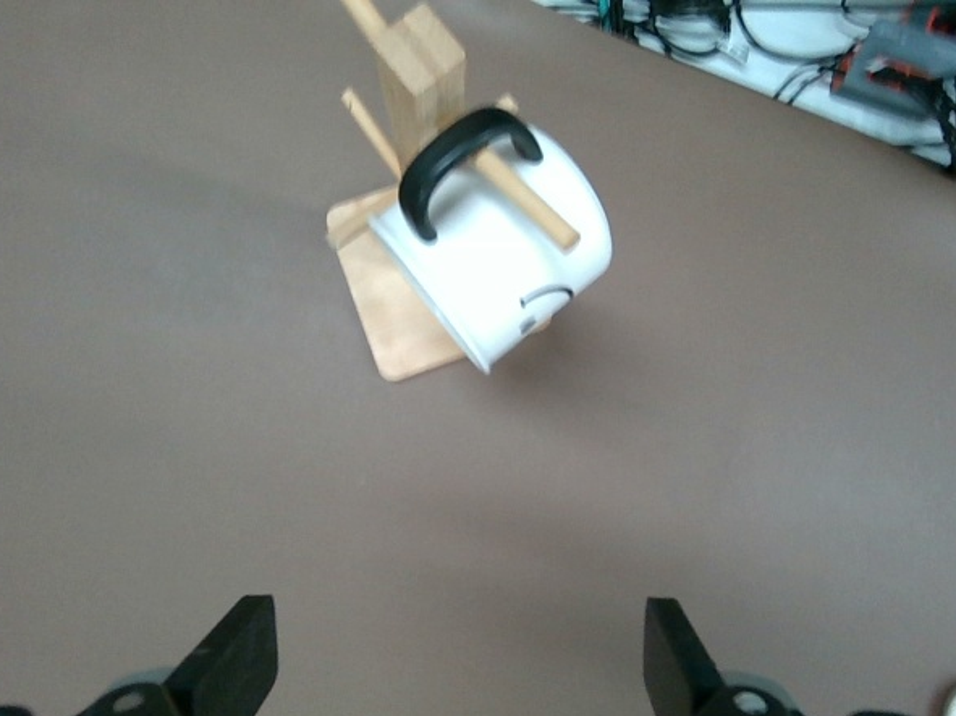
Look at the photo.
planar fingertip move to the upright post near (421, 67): left by 0.7 inches; up by 6.9 inches
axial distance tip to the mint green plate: not in this picture
